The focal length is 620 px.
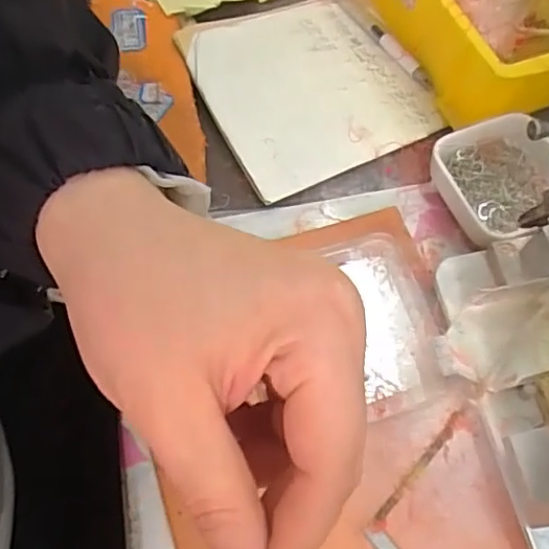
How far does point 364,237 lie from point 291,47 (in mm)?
165

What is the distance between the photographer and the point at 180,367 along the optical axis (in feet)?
0.565

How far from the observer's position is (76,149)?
199 mm

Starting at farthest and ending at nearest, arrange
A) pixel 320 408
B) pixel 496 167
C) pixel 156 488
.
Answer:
1. pixel 496 167
2. pixel 156 488
3. pixel 320 408

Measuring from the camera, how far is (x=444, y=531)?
1.085 ft

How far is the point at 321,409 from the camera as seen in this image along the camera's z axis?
6.44 inches

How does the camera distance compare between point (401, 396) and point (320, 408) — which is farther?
point (401, 396)

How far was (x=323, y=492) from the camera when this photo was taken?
0.544ft

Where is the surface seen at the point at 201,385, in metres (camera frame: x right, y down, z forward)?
(-0.019, 0.030, 0.172)

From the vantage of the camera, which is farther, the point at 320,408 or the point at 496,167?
the point at 496,167

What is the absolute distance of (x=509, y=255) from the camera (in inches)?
14.41

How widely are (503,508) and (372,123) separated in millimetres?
256

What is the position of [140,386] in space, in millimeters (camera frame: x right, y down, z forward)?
(-36, 31, 177)

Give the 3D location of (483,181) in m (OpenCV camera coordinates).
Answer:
(0.142, -0.063, 0.407)

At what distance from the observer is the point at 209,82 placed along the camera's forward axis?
434 millimetres

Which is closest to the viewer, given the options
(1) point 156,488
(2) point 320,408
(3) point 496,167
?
(2) point 320,408

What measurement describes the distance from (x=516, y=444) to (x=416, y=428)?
0.059 m

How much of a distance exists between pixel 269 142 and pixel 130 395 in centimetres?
27.2

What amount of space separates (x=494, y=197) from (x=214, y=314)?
29.4 cm

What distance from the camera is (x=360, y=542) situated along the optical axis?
0.325m

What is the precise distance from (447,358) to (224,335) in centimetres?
20.7

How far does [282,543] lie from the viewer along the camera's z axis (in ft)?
0.558
